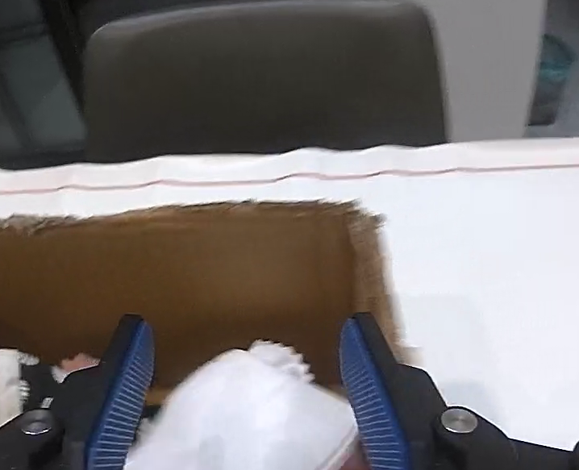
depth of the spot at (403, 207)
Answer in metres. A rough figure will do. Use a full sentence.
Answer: The z-distance from the camera to the spot at (403, 207) is 0.39 m.
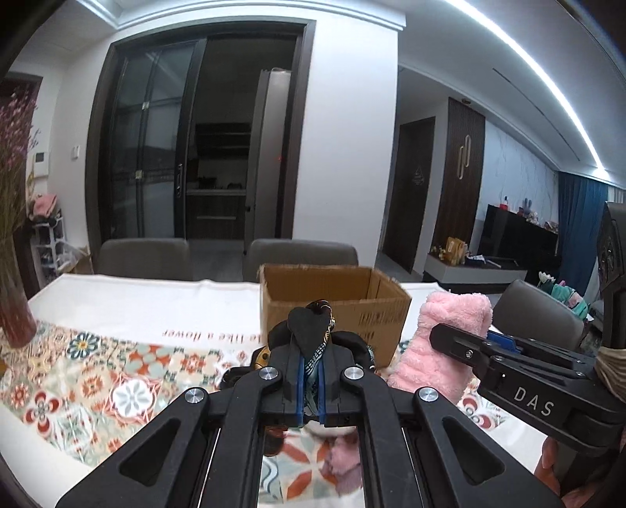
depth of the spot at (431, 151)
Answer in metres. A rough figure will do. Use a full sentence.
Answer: The z-distance from the camera to the spot at (431, 151) is 2.47 m.
